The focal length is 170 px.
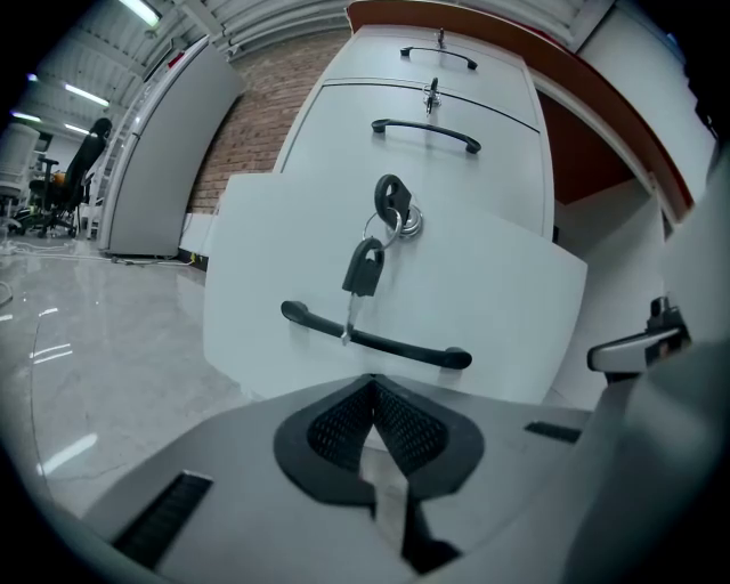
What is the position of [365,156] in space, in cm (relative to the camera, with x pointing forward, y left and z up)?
(14.6, 0.1, 13.6)

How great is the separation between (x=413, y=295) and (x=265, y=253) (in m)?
0.159

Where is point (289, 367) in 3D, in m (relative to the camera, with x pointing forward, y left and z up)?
(0.175, 0.087, -0.084)

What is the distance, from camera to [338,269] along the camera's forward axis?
159mm

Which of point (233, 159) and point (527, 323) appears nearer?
point (527, 323)

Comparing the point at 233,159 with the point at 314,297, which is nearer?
the point at 314,297

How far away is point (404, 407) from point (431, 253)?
122 mm

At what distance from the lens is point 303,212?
0.521ft

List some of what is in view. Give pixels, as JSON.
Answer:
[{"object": "key", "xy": [365, 268]}, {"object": "black bar handle", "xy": [376, 339]}, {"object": "grey cabinet", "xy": [154, 161]}]

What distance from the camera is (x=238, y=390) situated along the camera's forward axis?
194mm

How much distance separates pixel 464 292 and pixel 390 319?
7.2 centimetres

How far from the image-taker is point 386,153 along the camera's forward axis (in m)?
0.143

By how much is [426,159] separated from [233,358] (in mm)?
325

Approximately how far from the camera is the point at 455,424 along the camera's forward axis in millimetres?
53

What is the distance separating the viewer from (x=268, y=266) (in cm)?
16.9

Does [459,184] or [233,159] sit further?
[233,159]

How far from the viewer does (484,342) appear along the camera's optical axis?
0.145 m

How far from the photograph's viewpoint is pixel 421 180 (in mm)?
141
